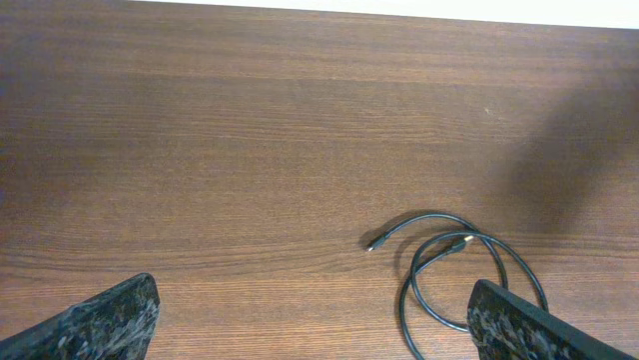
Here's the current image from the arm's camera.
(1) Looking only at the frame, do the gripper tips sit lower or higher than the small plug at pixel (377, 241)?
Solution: Lower
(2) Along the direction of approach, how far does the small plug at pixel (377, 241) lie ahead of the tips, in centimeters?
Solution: Around 24.1 cm
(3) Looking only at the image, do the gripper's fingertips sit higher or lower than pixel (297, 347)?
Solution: Higher
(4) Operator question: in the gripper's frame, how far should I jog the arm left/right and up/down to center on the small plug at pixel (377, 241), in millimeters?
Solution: 68 mm right, 160 mm down
